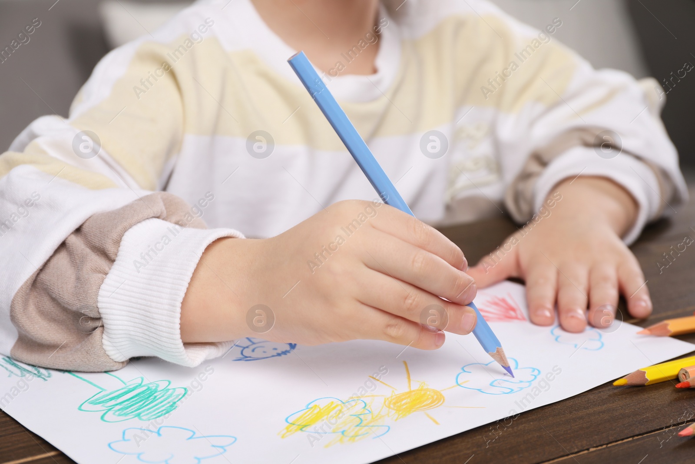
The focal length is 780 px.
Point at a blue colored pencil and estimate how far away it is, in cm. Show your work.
Pixel: (377, 177)
Edges: (296, 54), (513, 374)
Size in pixels = √((513 − 296)² + (374 − 54)²) = 387 px
Physical size ≈ 16.7 cm
Depth = focal length × physical size / size in pixels = 780 × 16.7 / 387 = 33.7 cm
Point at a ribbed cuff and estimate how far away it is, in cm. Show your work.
Pixel: (154, 292)
Edges: (142, 355), (168, 222)
Size in pixels = √((168 − 142)² + (355 − 222)²) = 136 px
Physical size ≈ 6.0 cm
Depth = focal length × physical size / size in pixels = 780 × 6.0 / 136 = 34.4 cm
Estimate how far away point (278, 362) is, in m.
0.363
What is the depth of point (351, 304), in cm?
32.9
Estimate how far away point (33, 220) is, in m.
0.369
